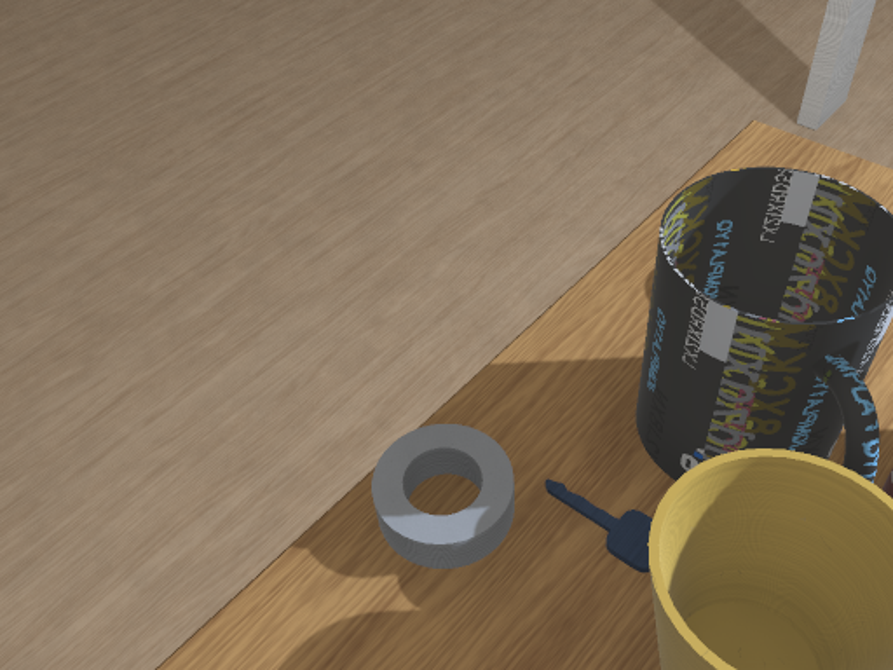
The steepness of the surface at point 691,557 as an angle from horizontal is 81°.
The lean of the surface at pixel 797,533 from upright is 9°.
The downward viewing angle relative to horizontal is 47°.
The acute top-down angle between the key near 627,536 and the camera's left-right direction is 40°.
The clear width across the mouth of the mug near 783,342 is 3.2in.
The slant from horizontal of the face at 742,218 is 90°.
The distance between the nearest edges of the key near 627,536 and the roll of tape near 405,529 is 0.5in.
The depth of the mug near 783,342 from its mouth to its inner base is 4.0in.
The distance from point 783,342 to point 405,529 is 6.0in.
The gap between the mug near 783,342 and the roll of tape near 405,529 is 2.4in.
